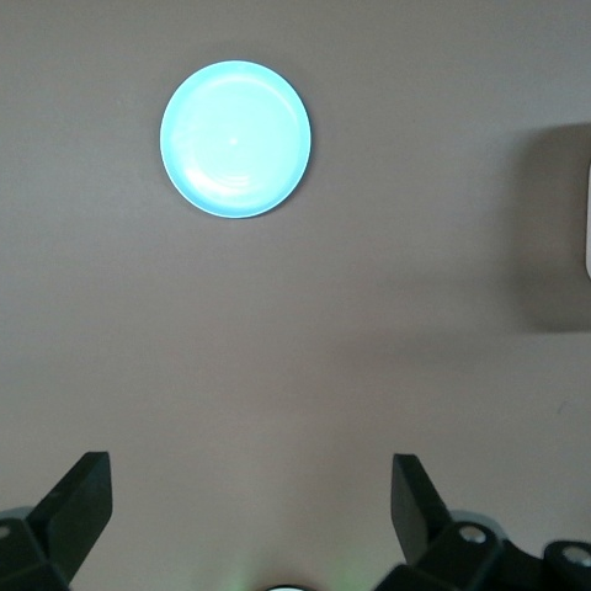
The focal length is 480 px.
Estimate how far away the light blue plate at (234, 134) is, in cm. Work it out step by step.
Real span ≈ 18.5 cm
Edges: (235, 62), (235, 217)
Span in the image = 217 − 62 = 155 px
Distance from the camera = focal length × real span / span in the image = 480 × 18.5 / 155 = 57.3 cm
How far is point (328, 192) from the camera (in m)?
0.602
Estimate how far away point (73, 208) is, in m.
0.622
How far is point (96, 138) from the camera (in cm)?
60.6
